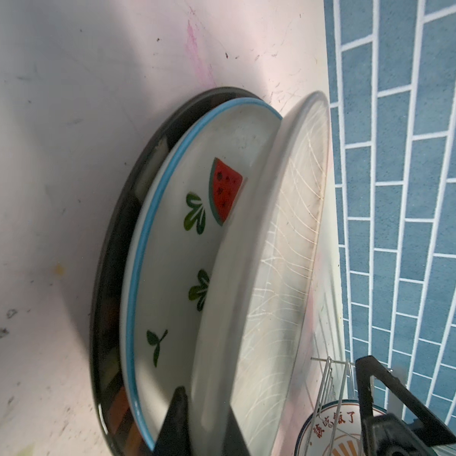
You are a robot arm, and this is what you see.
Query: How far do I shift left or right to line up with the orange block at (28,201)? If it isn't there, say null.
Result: null
